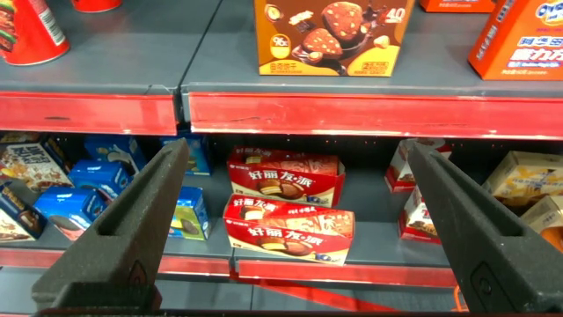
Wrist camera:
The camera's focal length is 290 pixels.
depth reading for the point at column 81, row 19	39.1 cm
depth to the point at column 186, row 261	56.1 cm
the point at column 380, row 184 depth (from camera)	65.7 cm
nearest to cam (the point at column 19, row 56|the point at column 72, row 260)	the point at column 72, row 260
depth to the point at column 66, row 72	30.6 cm
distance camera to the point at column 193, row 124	29.7 cm
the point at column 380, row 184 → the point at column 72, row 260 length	65.6 cm
